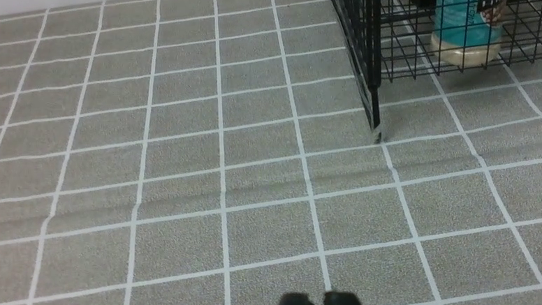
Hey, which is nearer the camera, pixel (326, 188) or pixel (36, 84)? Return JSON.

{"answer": "pixel (326, 188)"}

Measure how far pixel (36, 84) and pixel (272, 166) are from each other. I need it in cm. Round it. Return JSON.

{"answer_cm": 21}

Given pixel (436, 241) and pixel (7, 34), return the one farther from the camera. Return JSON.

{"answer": "pixel (7, 34)"}

